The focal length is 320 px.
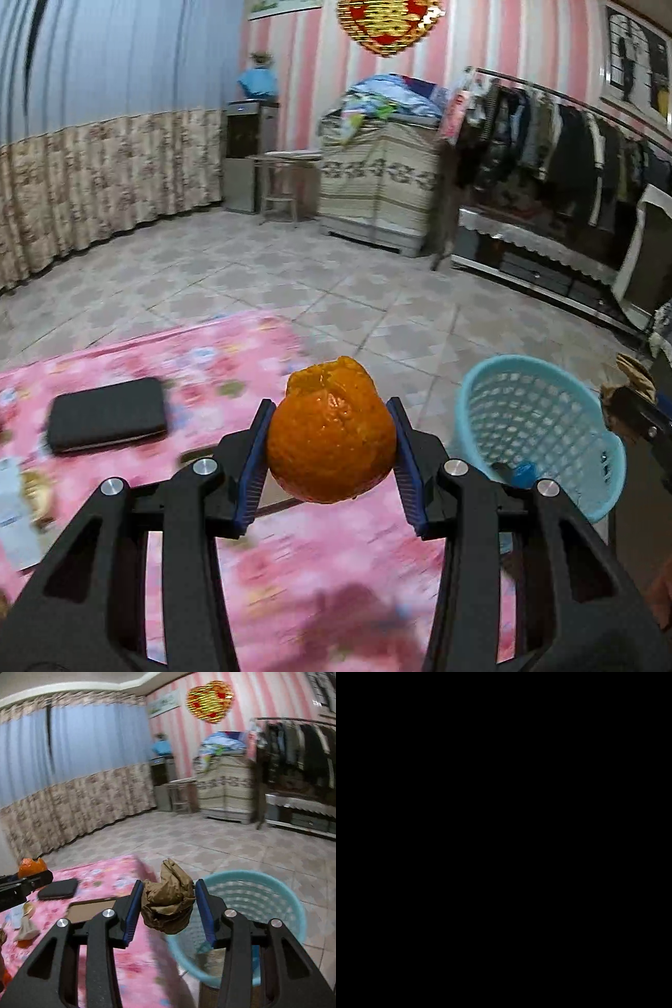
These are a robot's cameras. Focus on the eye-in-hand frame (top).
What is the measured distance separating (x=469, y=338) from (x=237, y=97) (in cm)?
278.0

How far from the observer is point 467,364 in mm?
1163

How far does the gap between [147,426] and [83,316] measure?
4.432 ft

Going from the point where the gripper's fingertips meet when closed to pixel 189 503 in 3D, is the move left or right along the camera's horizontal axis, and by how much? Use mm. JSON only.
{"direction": "left", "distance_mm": 30}

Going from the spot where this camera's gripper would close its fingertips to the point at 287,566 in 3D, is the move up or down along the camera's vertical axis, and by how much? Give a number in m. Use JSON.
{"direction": "down", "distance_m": 0.137}

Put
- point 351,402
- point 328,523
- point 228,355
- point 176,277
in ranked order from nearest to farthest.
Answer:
point 351,402, point 328,523, point 228,355, point 176,277

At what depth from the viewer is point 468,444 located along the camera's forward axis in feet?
0.872

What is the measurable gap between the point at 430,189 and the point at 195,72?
214.0cm

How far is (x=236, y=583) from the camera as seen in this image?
171mm

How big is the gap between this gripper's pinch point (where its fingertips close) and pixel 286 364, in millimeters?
244

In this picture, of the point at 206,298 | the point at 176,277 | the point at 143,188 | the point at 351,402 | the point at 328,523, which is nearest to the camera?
the point at 351,402

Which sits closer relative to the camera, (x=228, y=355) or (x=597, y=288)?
(x=228, y=355)

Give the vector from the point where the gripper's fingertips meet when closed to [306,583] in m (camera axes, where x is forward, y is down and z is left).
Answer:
(0.045, 0.145, 0.017)

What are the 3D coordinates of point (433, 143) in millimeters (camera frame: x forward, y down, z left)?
(1546, -1110, -570)

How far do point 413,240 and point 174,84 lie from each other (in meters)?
2.235

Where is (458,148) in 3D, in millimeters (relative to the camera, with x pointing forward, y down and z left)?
(1584, -1116, -749)

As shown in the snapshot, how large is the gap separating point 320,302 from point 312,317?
12.0cm

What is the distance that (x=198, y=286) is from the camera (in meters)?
1.446

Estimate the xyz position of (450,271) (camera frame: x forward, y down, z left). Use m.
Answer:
(1.913, -0.405, -0.723)

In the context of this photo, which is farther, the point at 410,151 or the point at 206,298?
the point at 410,151

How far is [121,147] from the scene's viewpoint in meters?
1.626

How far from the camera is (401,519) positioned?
233 millimetres

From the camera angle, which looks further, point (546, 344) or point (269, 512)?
point (546, 344)

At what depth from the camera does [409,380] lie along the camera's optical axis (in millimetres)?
1071

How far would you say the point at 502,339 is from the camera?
1345 millimetres

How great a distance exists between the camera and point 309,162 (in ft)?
7.213

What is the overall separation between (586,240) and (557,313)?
0.504 metres
